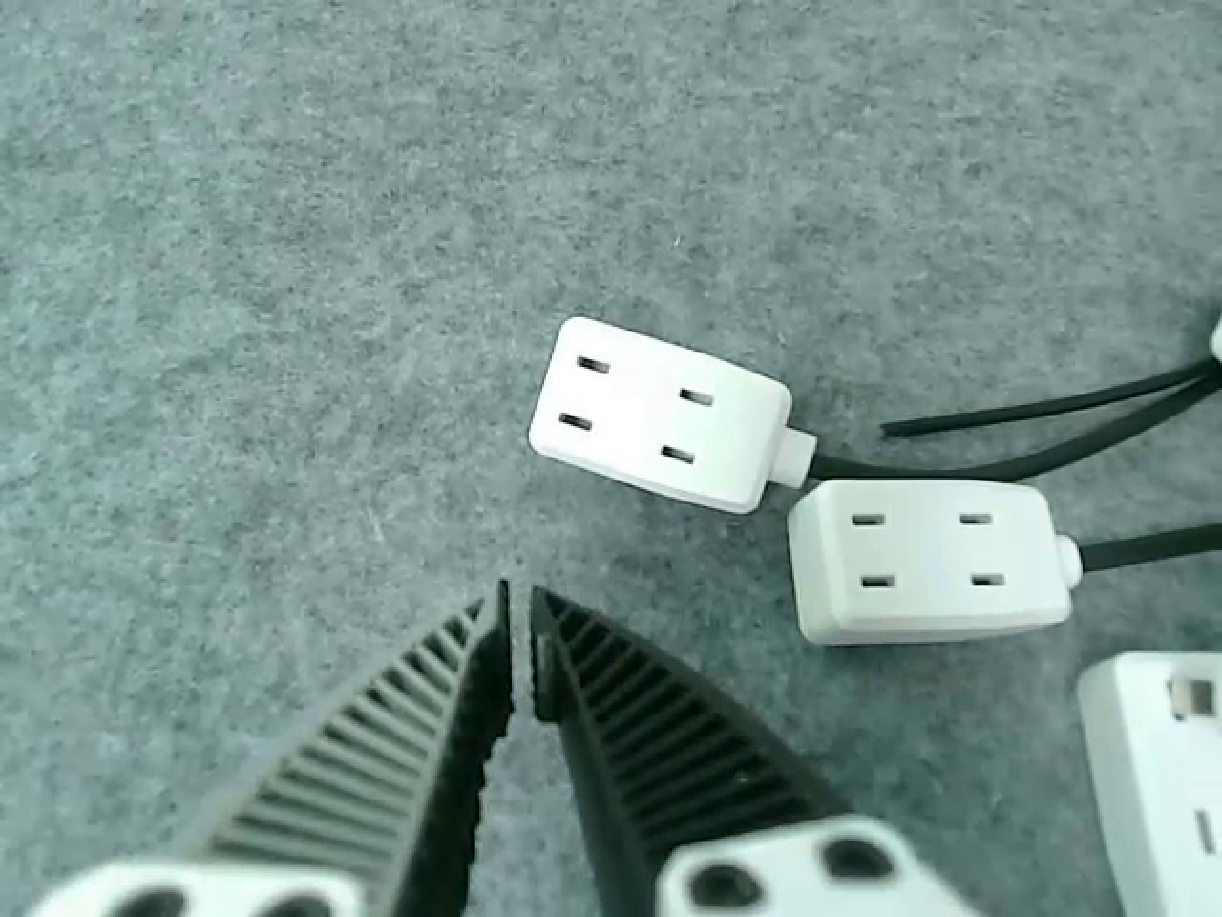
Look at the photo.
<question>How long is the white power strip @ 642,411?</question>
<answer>Roughly 5.6 centimetres.</answer>
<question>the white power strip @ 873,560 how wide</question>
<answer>Roughly 3.1 centimetres.</answer>
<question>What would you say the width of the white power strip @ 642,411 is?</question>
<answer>Roughly 2.9 centimetres.</answer>
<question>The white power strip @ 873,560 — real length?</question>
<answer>Roughly 5.8 centimetres.</answer>
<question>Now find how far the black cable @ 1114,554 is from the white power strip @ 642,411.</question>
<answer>Roughly 10.6 centimetres.</answer>
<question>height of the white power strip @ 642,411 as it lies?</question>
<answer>Roughly 2.8 centimetres.</answer>
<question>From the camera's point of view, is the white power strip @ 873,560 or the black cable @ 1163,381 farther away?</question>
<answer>The black cable.</answer>
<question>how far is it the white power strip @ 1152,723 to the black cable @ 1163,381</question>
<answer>Roughly 8.5 centimetres.</answer>
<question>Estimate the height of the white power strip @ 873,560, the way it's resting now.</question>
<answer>Roughly 2.4 centimetres.</answer>
